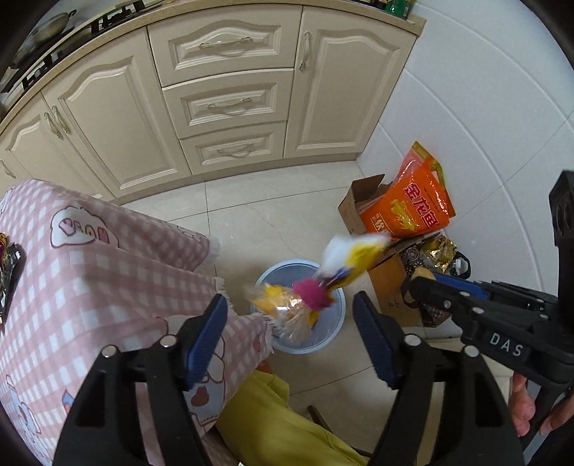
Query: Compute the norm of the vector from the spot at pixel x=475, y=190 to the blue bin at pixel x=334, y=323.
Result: Roughly 57.4 centimeters in a straight line.
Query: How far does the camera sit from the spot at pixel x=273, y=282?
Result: Roughly 63.8 centimeters from the viewpoint.
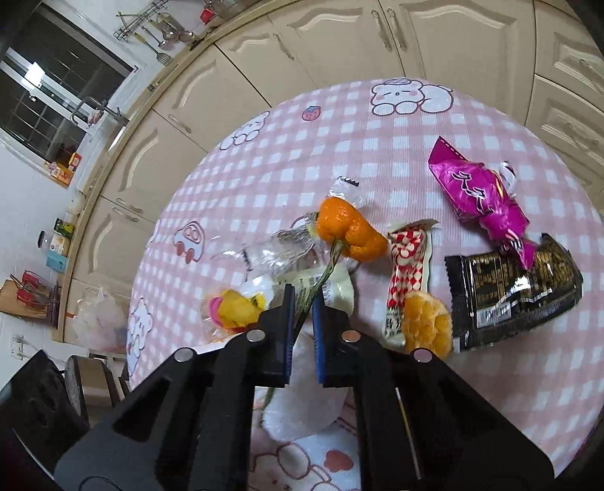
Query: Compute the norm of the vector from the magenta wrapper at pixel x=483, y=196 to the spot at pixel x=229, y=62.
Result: Roughly 122.3 centimeters in a straight line.
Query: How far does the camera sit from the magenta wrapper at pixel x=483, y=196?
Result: Roughly 9.0 centimeters from the viewpoint.
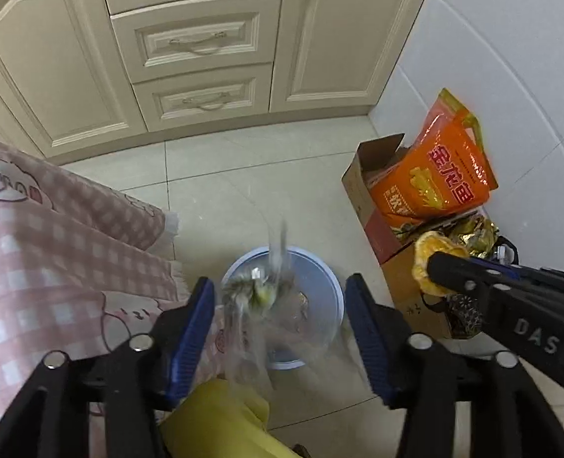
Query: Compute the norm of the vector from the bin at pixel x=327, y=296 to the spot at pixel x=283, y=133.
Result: Roughly 63.5 centimeters in a straight line.
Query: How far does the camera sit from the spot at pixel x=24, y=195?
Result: Roughly 16.0 centimeters from the viewpoint.
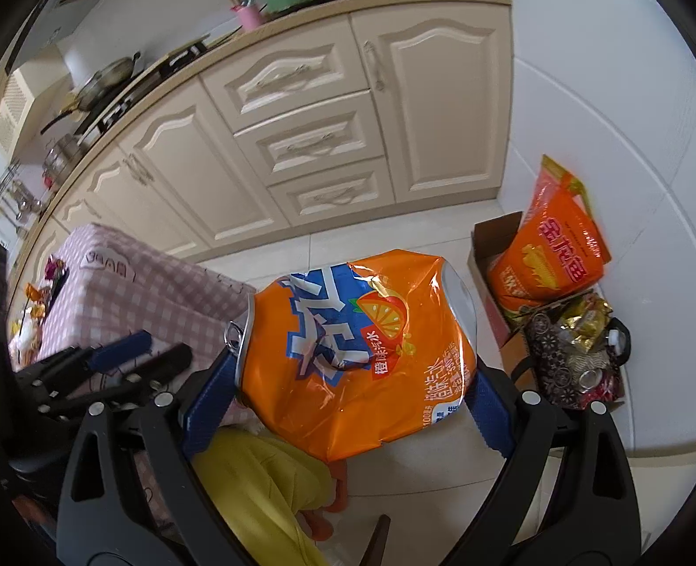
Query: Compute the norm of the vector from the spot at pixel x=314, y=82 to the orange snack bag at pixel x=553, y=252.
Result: Roughly 70.6 centimeters in a straight line.
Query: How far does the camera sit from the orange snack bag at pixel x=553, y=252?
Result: Roughly 49.0 centimeters from the viewpoint.
